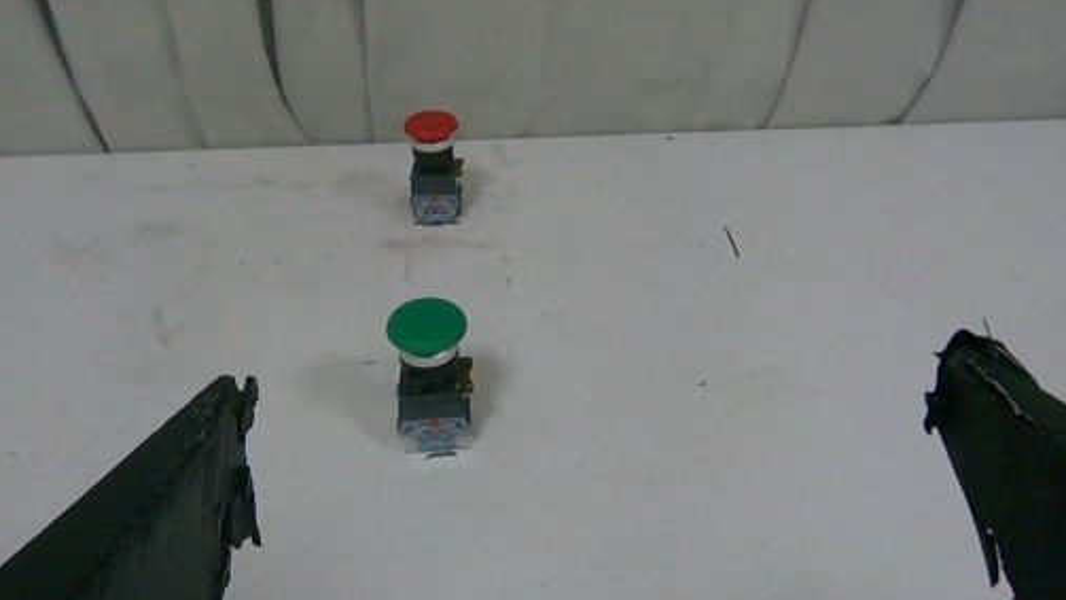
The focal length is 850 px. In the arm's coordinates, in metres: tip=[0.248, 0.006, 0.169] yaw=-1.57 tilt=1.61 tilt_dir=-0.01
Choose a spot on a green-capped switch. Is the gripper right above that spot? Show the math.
Green-capped switch: pixel (429, 378)
Spot straight below the gripper: below the picture
Offset right in the picture ≈ -0.043 m
Offset up in the picture ≈ 0.233 m
Picture right, in the arm's axes = (cos(yaw), sin(yaw)) = (cos(-1.57), sin(-1.57)) = (0.001, -1.000)
Picture up, in the arm's axes = (-sin(yaw), cos(yaw)) = (1.000, 0.001)
Move = offset right · picture right + offset up · picture up = -0.043 · (0.001, -1.000) + 0.233 · (1.000, 0.001) = (0.233, 0.043) m
New position = tip + move = (0.248, 0.006) + (0.233, 0.043) = (0.481, 0.049) m
Length of the move = √(0.233² + 0.043²) = 0.237 m
Lined up (within 0.02 m)? 0.237 ≥ 0.02, so no
